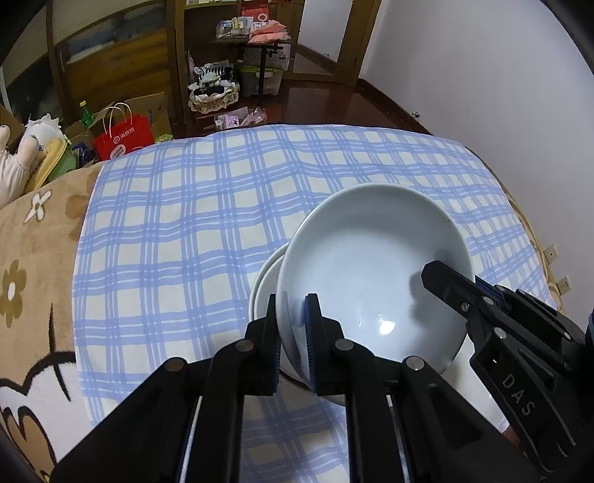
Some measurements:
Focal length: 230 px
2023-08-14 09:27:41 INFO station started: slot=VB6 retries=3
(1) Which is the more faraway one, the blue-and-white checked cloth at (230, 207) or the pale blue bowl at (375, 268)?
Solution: blue-and-white checked cloth
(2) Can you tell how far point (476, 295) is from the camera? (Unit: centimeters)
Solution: 8.9
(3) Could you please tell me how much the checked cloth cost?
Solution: Sorry, the photo can't show that.
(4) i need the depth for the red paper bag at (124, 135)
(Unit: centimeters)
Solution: 59.2
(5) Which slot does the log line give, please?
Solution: The slot is VB6.
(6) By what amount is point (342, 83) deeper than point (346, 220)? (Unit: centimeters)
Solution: 161.8
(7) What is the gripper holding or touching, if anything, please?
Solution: The gripper appears to be holding a glossy white bowl by its rim.
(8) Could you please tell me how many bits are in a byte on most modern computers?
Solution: Eight bits.
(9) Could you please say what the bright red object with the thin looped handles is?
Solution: It looks like a red carrier bag with white markings on it.
